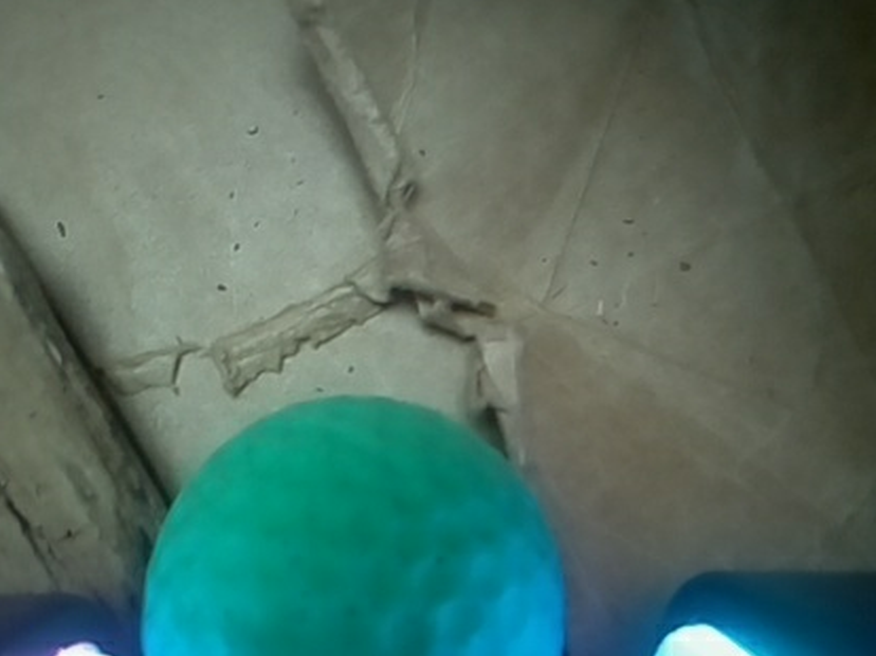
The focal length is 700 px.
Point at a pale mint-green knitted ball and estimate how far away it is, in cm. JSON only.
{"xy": [343, 618], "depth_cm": 5.3}
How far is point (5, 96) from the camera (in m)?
0.086
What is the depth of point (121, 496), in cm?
7.4
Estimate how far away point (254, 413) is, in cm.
8.6
